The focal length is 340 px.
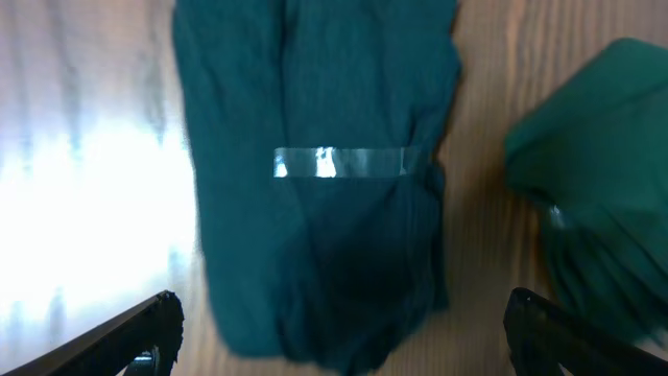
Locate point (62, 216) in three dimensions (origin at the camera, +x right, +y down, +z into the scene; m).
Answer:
(-0.141, 0.014, 0.173)

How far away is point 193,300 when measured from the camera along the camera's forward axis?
183 mm

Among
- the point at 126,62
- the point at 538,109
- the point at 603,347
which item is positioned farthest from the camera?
the point at 538,109

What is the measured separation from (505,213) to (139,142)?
20.7 cm

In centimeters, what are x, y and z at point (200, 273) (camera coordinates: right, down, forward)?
(-7.3, 4.6, 18.3)

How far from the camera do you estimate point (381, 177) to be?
0.180 metres

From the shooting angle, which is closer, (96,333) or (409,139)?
(96,333)

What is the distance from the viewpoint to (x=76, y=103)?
16.9cm

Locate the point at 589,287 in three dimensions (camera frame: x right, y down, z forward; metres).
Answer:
(0.145, 0.057, 0.192)

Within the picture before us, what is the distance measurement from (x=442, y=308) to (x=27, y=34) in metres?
0.261

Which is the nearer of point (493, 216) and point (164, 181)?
point (164, 181)

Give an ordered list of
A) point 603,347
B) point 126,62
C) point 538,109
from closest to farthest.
point 603,347 < point 126,62 < point 538,109

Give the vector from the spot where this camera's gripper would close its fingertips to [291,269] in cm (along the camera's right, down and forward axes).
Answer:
(-2.2, 0.8, 7.8)

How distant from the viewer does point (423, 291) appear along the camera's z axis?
18.5 centimetres

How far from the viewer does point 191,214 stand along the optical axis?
0.179 meters

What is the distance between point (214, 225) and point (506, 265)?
0.553 feet

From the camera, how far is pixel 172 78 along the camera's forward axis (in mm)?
174

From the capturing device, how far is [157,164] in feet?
0.577

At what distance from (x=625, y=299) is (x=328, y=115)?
0.630 feet

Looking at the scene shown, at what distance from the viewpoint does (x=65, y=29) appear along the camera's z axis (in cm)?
16.7

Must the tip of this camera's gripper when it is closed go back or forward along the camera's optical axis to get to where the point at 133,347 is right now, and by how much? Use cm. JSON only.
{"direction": "back", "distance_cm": 2.1}

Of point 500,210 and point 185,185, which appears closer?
point 185,185

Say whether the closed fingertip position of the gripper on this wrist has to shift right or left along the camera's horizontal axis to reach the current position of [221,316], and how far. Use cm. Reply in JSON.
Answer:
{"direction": "left", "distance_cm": 5.8}

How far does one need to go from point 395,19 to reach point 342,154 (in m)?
0.079

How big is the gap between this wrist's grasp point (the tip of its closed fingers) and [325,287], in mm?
82

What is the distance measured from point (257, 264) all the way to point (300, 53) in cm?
11.2

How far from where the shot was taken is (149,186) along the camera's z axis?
0.176m
